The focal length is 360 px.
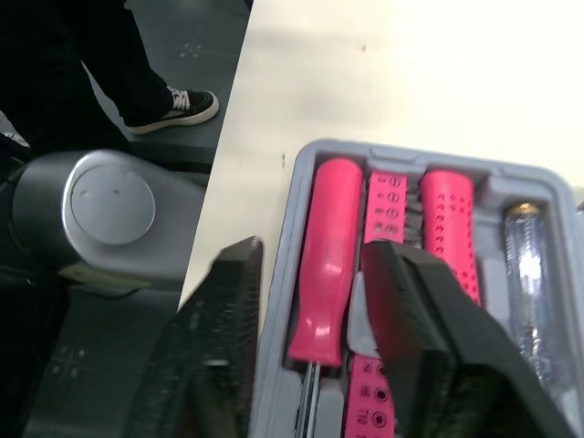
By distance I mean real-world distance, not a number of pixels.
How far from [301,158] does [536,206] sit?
103 mm

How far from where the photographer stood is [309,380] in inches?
5.00

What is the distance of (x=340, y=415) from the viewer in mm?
119

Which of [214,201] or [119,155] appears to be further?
[119,155]

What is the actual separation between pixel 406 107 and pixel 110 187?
0.191m

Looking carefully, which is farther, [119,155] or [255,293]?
[119,155]

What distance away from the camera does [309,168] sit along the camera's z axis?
0.520ft

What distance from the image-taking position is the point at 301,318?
5.14 inches

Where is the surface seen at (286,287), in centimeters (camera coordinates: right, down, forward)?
(-0.1, 2.5, 13.8)

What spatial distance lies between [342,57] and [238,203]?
0.110 metres

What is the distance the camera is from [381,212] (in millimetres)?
151

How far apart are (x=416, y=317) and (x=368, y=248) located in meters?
0.035

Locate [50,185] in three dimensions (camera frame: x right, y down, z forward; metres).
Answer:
(-0.149, -0.024, 0.219)

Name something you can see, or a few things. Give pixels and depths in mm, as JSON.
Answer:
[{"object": "pink handle", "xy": [324, 265], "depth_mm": 138}]

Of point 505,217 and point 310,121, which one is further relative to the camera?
point 310,121

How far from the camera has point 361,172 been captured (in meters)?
0.159

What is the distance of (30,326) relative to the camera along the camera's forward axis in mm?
199

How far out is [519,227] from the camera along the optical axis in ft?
0.486
